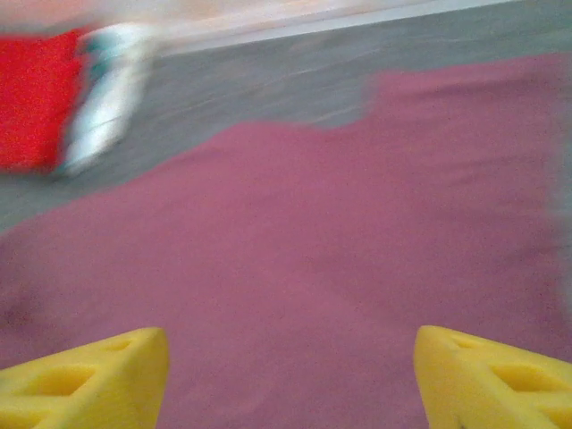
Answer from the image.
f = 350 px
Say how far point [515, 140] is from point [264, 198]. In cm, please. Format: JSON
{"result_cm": 23.6}
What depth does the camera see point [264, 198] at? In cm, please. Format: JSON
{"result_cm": 36.7}
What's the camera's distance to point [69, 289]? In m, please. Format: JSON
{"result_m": 0.423}
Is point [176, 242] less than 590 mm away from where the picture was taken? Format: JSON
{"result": true}
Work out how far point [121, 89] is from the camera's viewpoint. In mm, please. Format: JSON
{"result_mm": 508}
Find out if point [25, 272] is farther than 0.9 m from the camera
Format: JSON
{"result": false}
